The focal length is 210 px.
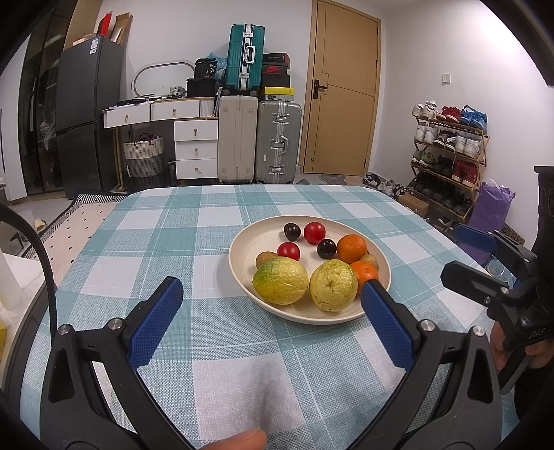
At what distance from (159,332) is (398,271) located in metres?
0.341

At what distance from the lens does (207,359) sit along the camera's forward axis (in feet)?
0.534

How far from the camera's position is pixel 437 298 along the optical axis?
0.232m

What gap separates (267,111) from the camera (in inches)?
74.87

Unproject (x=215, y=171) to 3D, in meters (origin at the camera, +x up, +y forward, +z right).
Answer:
(0.461, 2.071, -0.562)

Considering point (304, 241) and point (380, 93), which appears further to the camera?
point (380, 93)

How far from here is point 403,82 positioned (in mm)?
2018

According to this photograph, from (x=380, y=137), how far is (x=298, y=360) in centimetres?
337.1

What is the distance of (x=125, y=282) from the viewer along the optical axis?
22.8 centimetres

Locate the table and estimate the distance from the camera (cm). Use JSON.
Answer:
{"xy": [207, 345], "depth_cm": 17.7}

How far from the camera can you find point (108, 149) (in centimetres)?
163.8

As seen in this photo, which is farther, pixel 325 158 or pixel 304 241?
pixel 325 158

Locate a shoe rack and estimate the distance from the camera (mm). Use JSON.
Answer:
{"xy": [446, 155], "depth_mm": 1398}

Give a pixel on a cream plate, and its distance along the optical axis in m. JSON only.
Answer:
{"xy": [242, 253], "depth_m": 0.297}

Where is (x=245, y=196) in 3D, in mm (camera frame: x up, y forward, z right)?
(50, 500, -62)

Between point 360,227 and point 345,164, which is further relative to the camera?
point 345,164

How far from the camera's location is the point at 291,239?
0.348 m

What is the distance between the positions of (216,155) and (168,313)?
207.8 cm

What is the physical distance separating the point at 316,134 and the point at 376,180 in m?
1.041

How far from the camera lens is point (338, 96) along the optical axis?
8.149 feet
